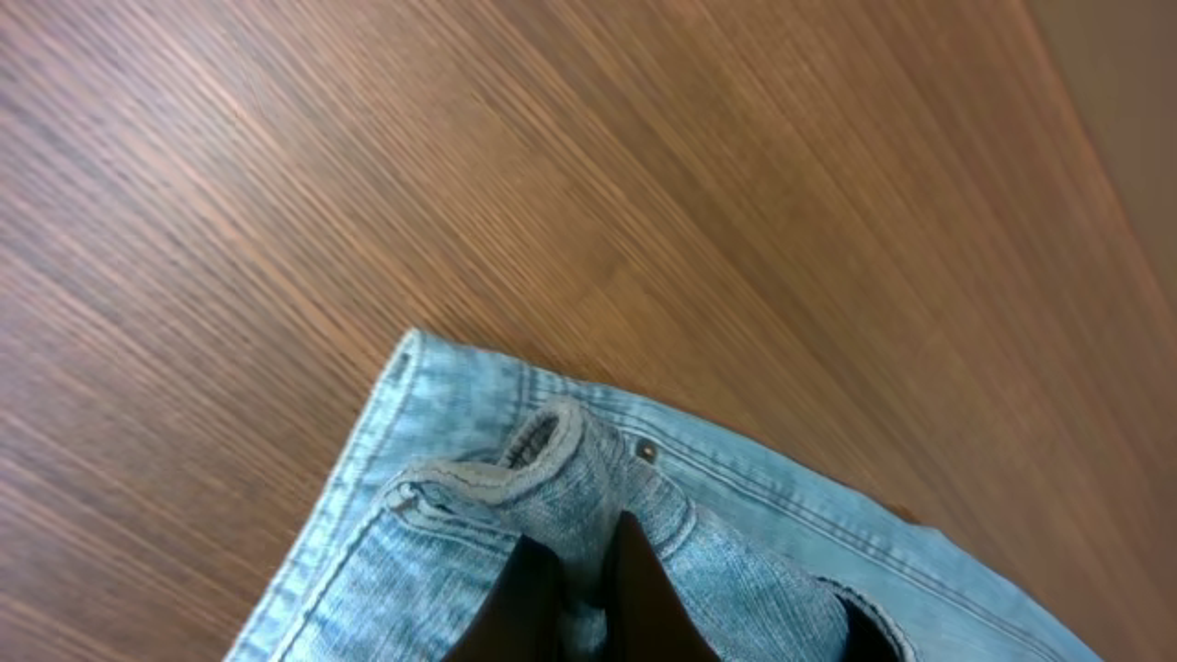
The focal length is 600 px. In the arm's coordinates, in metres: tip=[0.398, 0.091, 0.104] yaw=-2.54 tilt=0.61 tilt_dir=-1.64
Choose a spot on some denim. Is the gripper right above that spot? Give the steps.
Denim: at (778, 545)
Where the gripper would land: (453, 435)
Error right in the image ≈ 0.141 m
Error up in the image ≈ -0.057 m
Image right, in the arm's axes = (cos(yaw), sin(yaw)) = (cos(-2.54), sin(-2.54)) = (-0.824, -0.566)
Image up, in the arm's axes = (-sin(yaw), cos(yaw)) = (0.566, -0.824)
Move = error right × image right + error up × image up = 0.141 × (-0.824, -0.566) + (-0.057) × (0.566, -0.824) = (-0.148, -0.033) m
Target = tip + move = (0.398, 0.091) + (-0.148, -0.033) = (0.250, 0.058) m
Length of the move = √((-0.148)² + (-0.033)²) = 0.152 m
Lined up (within 0.02 m)? 0.152 ≥ 0.02, so no
